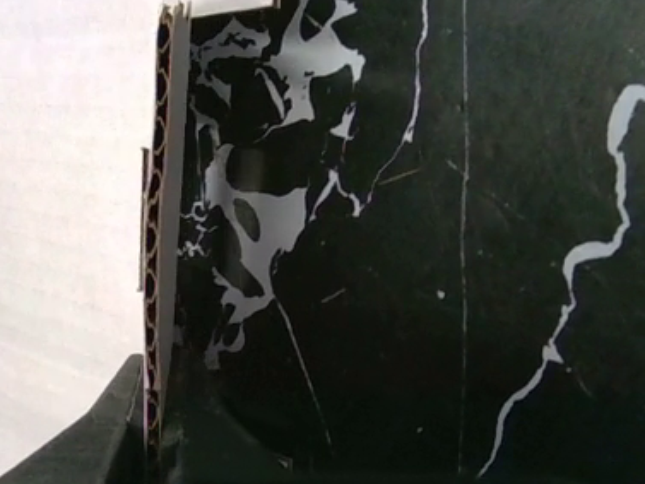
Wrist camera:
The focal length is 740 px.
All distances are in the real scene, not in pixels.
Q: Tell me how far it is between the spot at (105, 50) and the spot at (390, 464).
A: About 4.1 inches
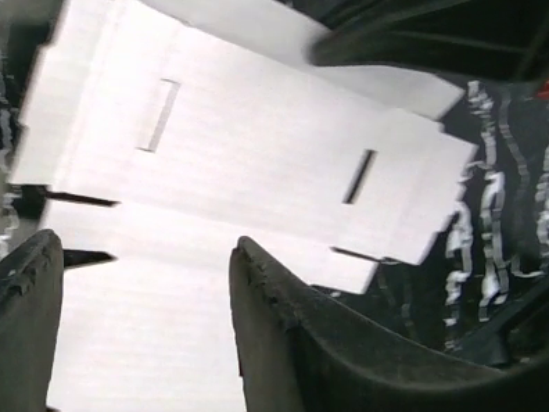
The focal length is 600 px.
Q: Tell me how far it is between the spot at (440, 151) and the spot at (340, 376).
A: About 11.8 inches
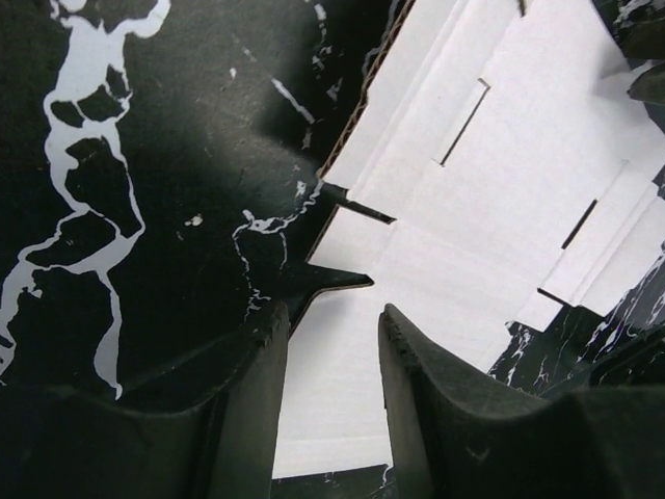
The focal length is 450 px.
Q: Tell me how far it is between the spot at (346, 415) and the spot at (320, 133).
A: About 5.3 inches
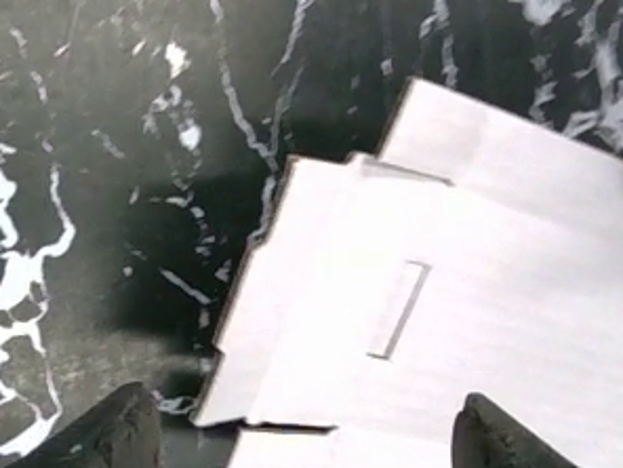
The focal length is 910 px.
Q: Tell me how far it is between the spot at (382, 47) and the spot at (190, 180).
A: About 3.0 inches
